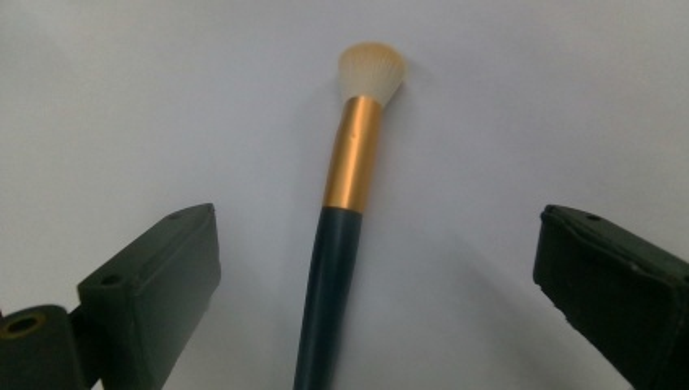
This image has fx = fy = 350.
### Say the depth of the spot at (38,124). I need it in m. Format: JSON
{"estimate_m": 0.200}

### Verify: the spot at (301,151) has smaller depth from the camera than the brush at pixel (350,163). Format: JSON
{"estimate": false}

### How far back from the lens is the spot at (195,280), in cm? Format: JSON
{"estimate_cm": 8.2}

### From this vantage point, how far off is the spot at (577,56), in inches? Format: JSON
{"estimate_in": 6.0}

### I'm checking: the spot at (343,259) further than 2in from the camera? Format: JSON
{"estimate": true}

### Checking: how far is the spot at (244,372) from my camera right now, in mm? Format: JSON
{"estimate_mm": 140}

